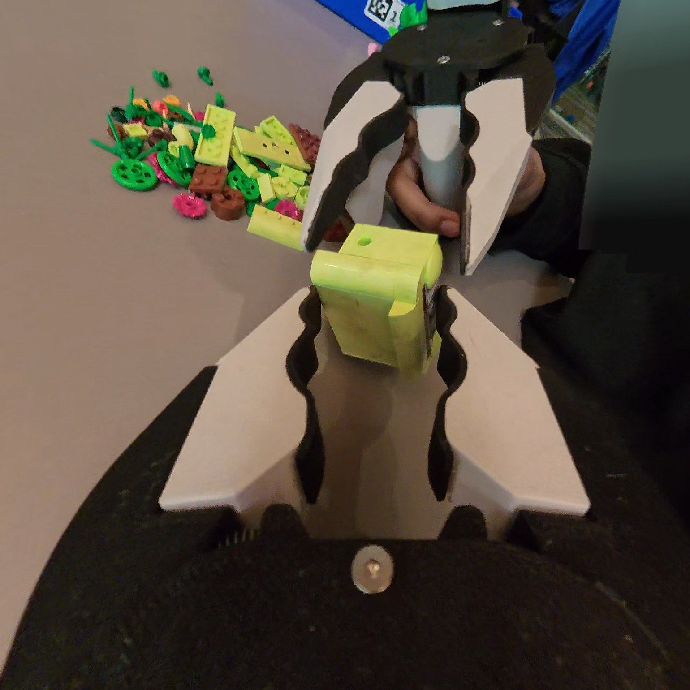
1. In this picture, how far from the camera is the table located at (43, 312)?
around 14.5 cm
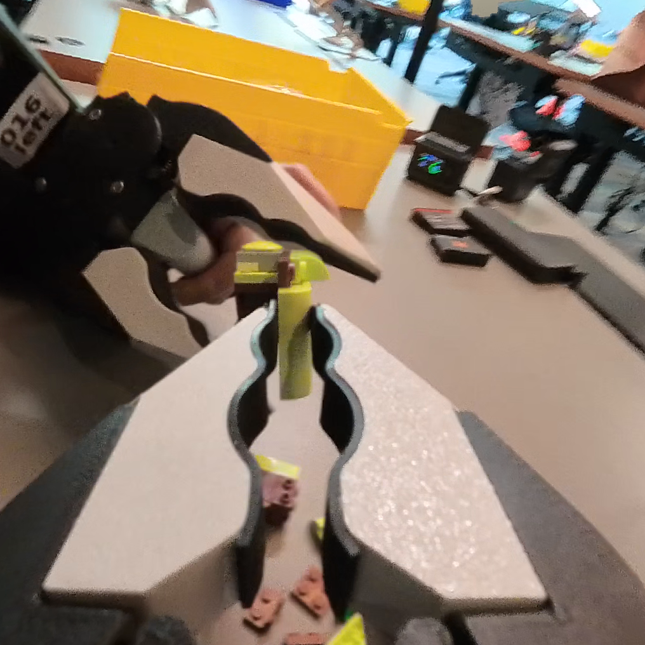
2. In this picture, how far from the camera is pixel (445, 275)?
around 50.4 cm
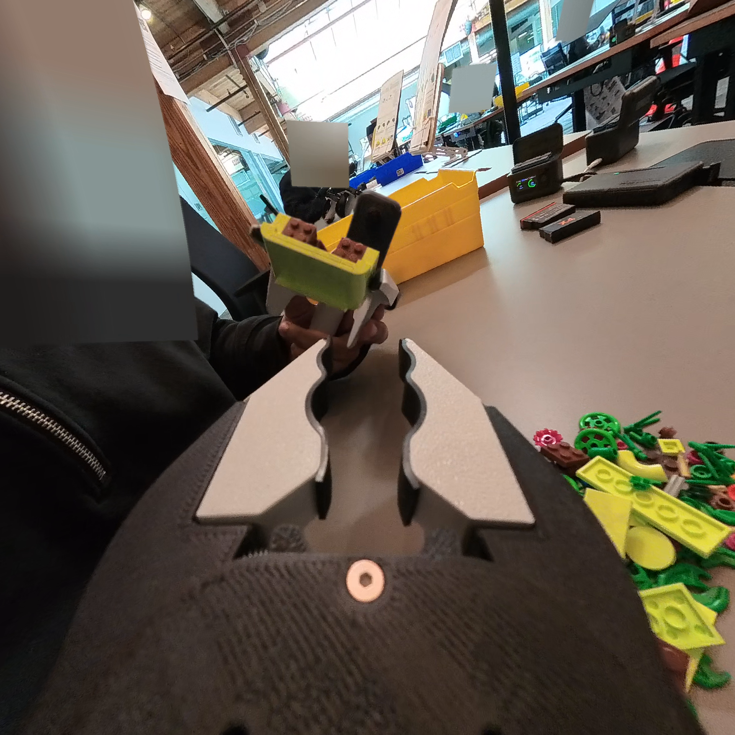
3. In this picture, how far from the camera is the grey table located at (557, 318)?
around 26.9 cm
